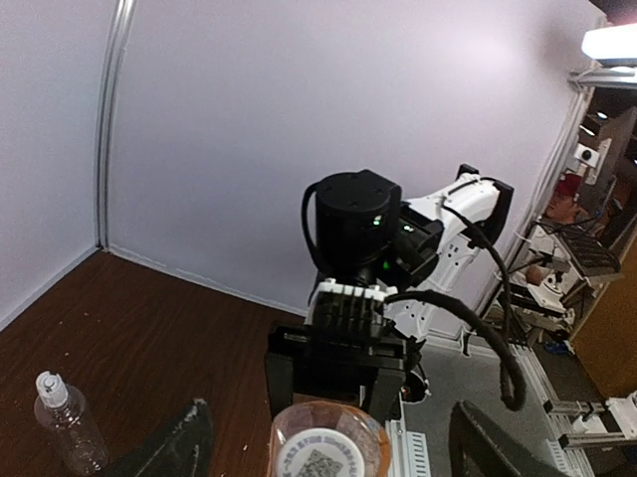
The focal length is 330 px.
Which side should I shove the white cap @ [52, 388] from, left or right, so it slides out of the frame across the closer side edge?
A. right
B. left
A.
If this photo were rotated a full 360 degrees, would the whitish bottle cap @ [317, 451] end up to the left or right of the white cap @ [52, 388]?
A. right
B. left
A.
